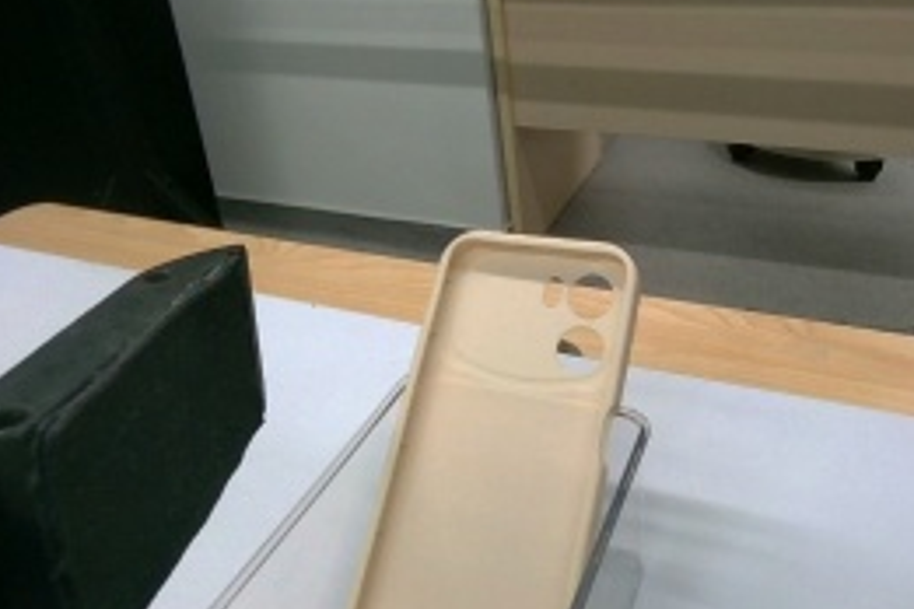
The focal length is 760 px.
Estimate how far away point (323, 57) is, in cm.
165.2
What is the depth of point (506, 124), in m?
1.58
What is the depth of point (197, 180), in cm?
160.1
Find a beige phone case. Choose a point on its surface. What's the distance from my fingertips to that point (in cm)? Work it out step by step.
Where the fingertips would meet: pixel (608, 267), depth ≈ 11.2 cm
Beige phone case: pixel (485, 526), depth ≈ 26.5 cm
Forward = object depth − fingertip depth = 26.5 − 11.2 = 15.3 cm
Right of the fingertips ≈ -3.1 cm
Down from the fingertips ≈ 10.0 cm
Distance = √(forward² + right² + down²) = √(15.3² + (-3.1)² + 10.0²) = 18.5 cm
